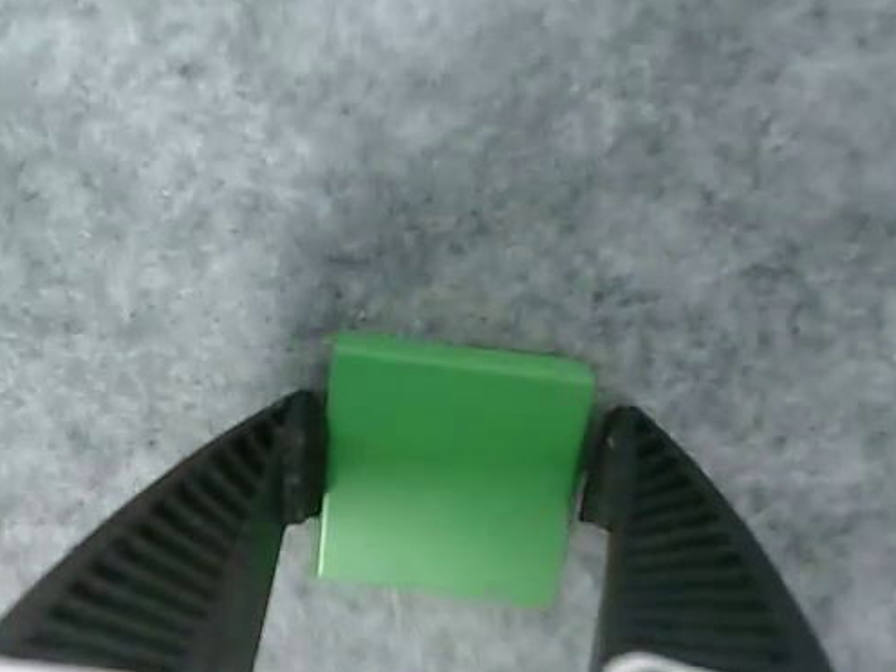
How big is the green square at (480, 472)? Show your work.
Real size ≈ 3.4 cm
Endpoints: (330, 452), (573, 485)
Apparent size = √((573 - 330)² + (485 - 452)²) = 245 px
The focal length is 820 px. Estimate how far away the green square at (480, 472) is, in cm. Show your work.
Distance = focal length · real size / apparent size = 820 · 3.4 / 245 = 11.4 cm
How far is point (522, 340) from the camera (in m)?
0.113
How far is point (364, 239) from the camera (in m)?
0.109
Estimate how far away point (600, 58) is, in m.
0.103
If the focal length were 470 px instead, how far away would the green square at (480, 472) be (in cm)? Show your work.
Distance = focal length · real size / apparent size = 470 · 3.4 / 245 = 6.5 cm
